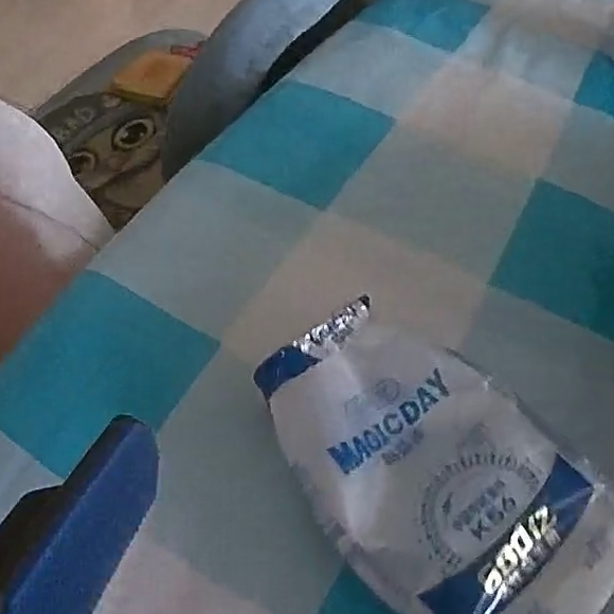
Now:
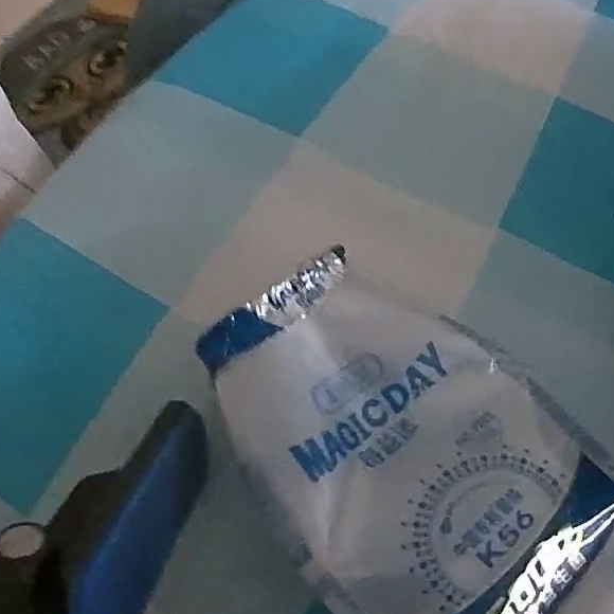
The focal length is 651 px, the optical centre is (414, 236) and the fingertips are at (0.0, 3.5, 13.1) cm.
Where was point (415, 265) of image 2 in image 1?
[423, 309]
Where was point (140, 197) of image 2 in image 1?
[193, 256]
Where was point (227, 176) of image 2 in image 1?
[263, 239]
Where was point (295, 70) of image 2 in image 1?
[319, 153]
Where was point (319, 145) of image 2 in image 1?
[341, 215]
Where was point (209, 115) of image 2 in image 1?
[246, 190]
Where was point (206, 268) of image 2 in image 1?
[247, 311]
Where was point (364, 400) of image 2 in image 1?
[385, 414]
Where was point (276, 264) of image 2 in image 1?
[313, 310]
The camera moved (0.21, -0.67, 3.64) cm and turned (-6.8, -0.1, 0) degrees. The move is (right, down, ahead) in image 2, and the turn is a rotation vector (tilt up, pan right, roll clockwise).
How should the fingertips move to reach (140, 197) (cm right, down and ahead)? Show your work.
In image 1: (193, 256)
Lens distortion: too large to triangulate
Depth by eye ≈ 14.9 cm
Right of the camera ≈ -6.7 cm
Down from the camera ≈ -1.0 cm
Offset = (right, down, depth) − fingertips = (-6.7, -1.0, 14.9) − (0.0, 3.5, 13.1) = (-6.7, -4.5, 1.8) cm
Would the fingertips close on that exact spot? no
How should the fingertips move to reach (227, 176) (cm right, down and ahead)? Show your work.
In image 1: (263, 239)
Lens distortion: too large to triangulate
Depth by eye ≈ 15.7 cm
Right of the camera ≈ -4.7 cm
Down from the camera ≈ -1.5 cm
Offset = (right, down, depth) − fingertips = (-4.7, -1.5, 15.7) − (0.0, 3.5, 13.1) = (-4.7, -5.0, 2.6) cm
Would the fingertips close on that exact spot? no
